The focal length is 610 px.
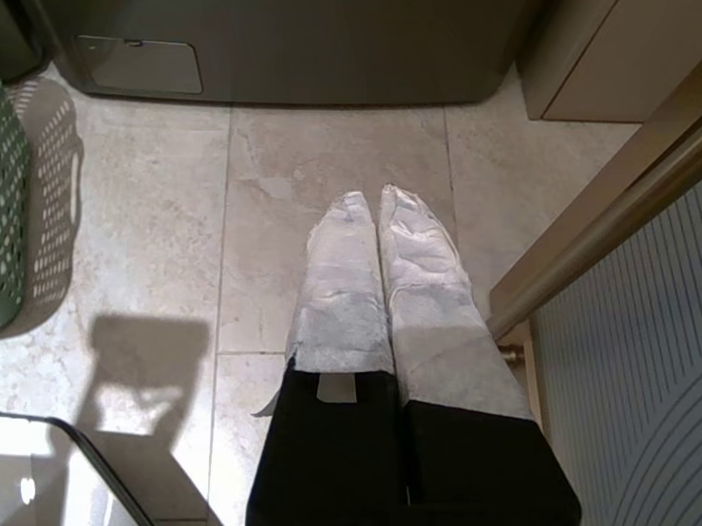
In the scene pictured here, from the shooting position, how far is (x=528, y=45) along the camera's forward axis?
36.52 inches

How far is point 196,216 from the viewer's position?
86.0 centimetres

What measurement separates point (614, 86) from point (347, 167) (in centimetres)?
39.7

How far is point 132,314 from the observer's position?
0.804 m

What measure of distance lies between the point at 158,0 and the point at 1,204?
309mm

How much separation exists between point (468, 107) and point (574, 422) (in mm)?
524

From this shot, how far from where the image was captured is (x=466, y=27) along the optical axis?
2.586ft

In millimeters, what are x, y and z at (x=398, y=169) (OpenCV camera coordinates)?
(70, -140, 916)

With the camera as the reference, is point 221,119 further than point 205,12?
Yes

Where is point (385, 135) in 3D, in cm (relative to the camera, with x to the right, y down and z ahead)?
(5.1, -19.6, 93.3)

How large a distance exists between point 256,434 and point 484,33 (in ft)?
1.953

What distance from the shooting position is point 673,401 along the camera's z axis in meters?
0.466

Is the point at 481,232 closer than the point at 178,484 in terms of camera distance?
No

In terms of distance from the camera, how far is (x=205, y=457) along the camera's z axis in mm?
751

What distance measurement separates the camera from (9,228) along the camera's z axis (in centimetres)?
73.3

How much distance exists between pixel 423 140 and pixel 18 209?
57.9cm

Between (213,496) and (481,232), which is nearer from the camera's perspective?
(213,496)

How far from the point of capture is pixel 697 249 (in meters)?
0.438

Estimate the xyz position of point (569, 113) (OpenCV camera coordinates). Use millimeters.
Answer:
(332, -229, 939)

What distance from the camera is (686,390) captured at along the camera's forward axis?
0.452 metres

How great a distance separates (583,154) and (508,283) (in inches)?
12.06
